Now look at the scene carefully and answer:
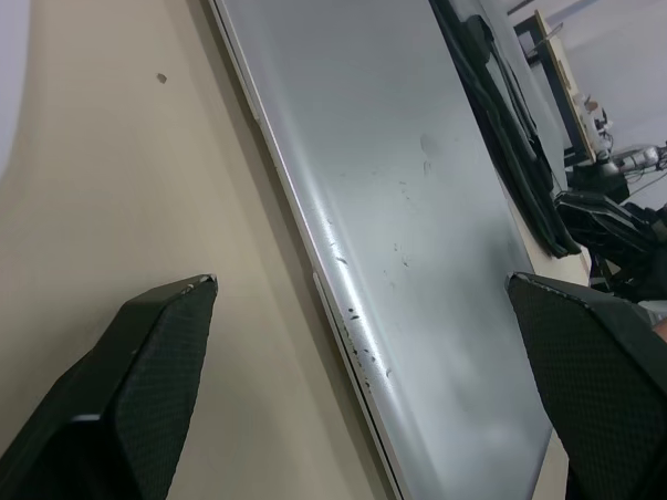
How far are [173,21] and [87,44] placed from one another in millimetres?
31

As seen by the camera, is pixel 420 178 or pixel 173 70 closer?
pixel 173 70

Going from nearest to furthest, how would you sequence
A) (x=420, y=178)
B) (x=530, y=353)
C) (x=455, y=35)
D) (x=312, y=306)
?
(x=530, y=353) < (x=312, y=306) < (x=420, y=178) < (x=455, y=35)

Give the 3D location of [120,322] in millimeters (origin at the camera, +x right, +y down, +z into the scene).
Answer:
(-35, 12, 71)

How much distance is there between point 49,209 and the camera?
0.087 meters

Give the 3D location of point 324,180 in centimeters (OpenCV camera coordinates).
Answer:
(-0.3, -2.3, 14.6)

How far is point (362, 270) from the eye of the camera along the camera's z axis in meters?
0.143

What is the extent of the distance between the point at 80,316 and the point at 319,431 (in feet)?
0.223

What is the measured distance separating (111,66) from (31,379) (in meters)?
0.076

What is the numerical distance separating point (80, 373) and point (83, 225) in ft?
0.137

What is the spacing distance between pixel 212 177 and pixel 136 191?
0.023 metres

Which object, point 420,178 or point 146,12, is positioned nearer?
point 146,12

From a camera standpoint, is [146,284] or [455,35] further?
[455,35]

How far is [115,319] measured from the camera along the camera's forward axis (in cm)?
7.2

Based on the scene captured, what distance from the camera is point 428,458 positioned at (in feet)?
0.461

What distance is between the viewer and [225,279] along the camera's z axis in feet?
0.369

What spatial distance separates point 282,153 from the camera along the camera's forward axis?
13.9 centimetres

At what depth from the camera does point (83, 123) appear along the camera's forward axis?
0.098 metres

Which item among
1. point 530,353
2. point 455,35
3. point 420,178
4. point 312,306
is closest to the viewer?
point 530,353

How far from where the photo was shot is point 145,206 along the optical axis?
4.04 inches

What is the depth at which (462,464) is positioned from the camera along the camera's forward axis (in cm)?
15.1

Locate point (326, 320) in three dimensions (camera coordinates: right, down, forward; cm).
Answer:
(-0.2, 2.1, 13.3)

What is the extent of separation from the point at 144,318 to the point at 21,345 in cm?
2.5
